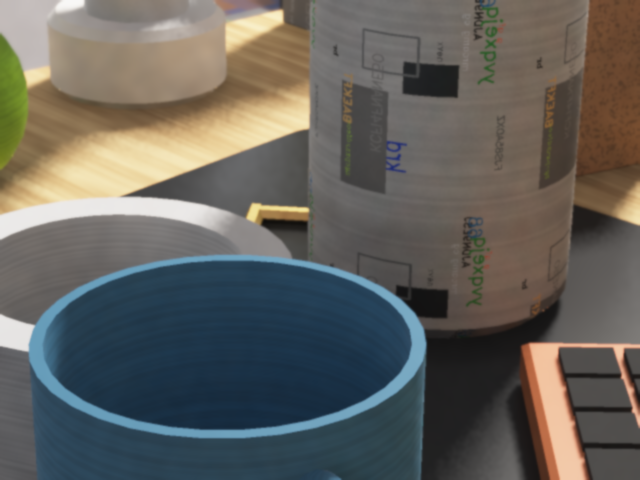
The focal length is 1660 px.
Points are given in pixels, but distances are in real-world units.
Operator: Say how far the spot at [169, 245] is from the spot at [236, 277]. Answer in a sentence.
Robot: Taking depth into account, the spot at [169, 245] and the spot at [236, 277] are 9.9 cm apart.
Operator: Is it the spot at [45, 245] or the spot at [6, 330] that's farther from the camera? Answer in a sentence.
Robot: When the spot at [45, 245] and the spot at [6, 330] are compared by camera distance, the farther is the spot at [45, 245].
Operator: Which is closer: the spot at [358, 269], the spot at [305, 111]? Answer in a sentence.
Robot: In the depth comparison of the spot at [358, 269] and the spot at [305, 111], the closer one is the spot at [358, 269].
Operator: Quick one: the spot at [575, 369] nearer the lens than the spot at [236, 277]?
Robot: no
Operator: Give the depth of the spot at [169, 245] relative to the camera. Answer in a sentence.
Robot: The spot at [169, 245] is at a depth of 49.1 cm.
